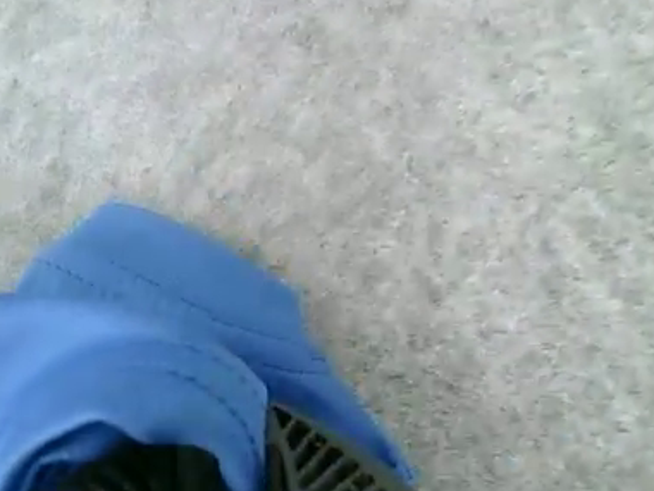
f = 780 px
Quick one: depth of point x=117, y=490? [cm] 10.0
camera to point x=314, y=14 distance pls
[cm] 23.7
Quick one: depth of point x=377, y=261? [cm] 20.8
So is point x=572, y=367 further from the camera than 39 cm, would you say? no
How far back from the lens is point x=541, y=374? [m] 0.201
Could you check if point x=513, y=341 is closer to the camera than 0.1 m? no
